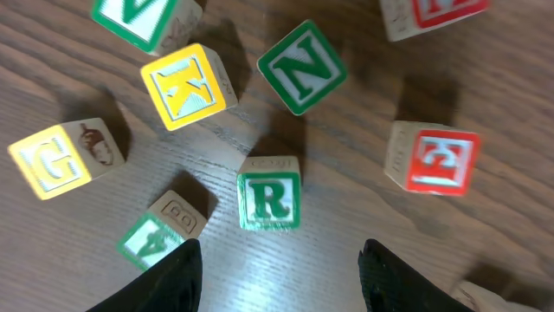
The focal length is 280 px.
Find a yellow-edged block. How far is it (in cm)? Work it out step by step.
Location: (185, 77)
Endpoints: (175, 52), (203, 118)
Apparent size = sqrt((203 - 175)**2 + (118 - 52)**2) = 72 px
Actual size ~ 3.0 cm
Depth = focal length * actual size / apparent size = 280 * 3.0 / 72 = 11.7 cm
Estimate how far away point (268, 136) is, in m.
0.16
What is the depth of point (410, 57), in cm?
14.6
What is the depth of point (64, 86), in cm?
15.4
